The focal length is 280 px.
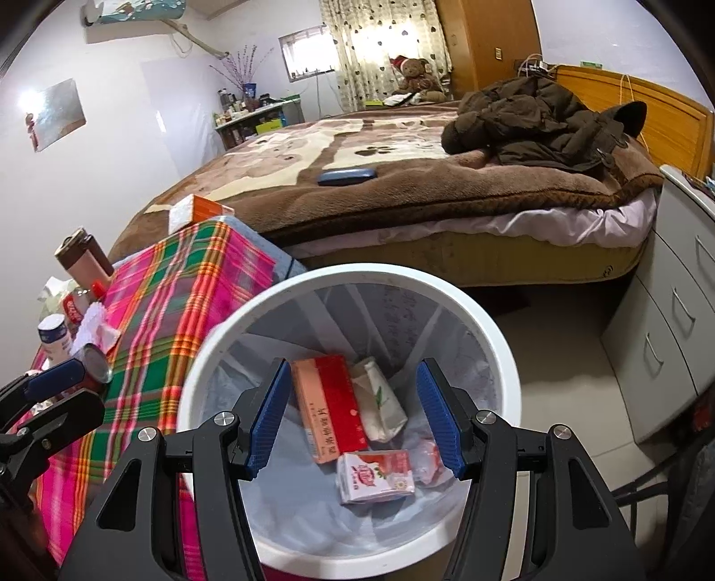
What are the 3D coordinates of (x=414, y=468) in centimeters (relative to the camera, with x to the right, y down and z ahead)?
(6.4, 17.0, 23.2)

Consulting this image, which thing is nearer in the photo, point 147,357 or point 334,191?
point 147,357

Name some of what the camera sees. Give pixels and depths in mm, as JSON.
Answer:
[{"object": "small strawberry carton", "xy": [375, 476], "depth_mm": 219}, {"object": "white bin", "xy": [357, 270], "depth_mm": 243}, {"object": "crumpled paper bag", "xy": [380, 402], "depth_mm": 273}]

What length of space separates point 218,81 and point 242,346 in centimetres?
290.8

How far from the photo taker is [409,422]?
271mm

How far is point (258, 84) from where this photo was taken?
196.1 cm

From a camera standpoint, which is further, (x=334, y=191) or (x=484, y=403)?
(x=334, y=191)

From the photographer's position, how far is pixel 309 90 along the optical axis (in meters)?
2.014

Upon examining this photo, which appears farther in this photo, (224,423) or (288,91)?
(288,91)

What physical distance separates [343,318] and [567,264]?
0.521 metres

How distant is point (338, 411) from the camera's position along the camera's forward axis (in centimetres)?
26.6

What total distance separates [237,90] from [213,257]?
2692 mm

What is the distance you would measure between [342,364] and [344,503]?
0.148m

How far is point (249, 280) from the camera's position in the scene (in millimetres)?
401

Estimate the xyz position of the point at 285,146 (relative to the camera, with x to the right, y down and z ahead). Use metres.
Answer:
(-0.285, -0.664, 1.063)

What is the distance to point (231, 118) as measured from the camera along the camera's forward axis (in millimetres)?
1954

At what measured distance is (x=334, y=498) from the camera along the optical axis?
0.217 m

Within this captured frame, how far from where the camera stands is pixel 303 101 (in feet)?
6.876
